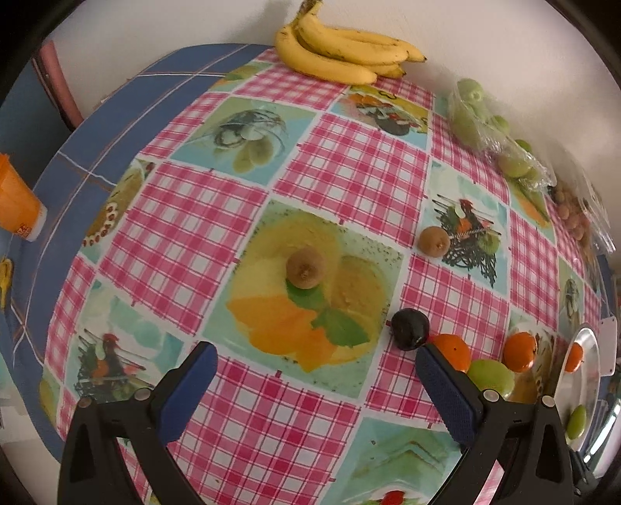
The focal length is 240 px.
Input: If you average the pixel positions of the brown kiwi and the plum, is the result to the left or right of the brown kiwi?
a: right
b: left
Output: a
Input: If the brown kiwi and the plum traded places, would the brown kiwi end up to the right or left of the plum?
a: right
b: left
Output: a
